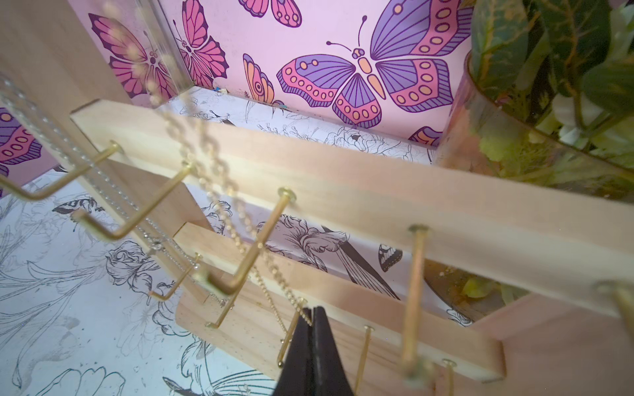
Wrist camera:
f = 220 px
* **gripper lateral delta to the light wooden ladder-like stand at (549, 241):** 50 mm to the right
* **range to the hook at (100, 157) from gripper tips:** 107 mm
* **required vertical gripper shift to the light wooden ladder-like stand, wrist frame:** 59 mm up
